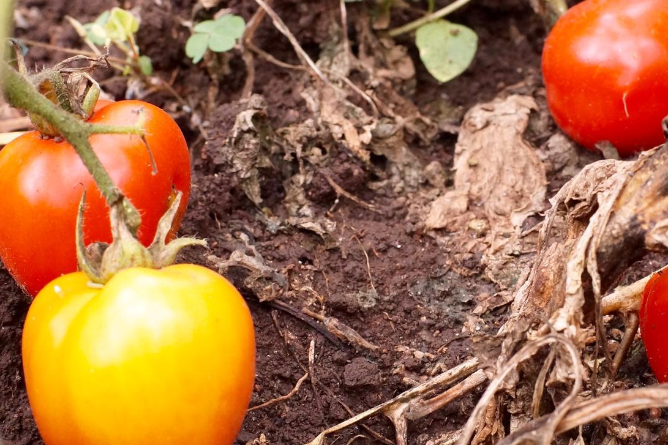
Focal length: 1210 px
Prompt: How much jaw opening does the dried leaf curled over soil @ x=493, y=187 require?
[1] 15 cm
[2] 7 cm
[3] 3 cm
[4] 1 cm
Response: [3]

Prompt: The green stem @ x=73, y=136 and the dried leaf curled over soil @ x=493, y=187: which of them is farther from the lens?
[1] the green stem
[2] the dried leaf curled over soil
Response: [2]

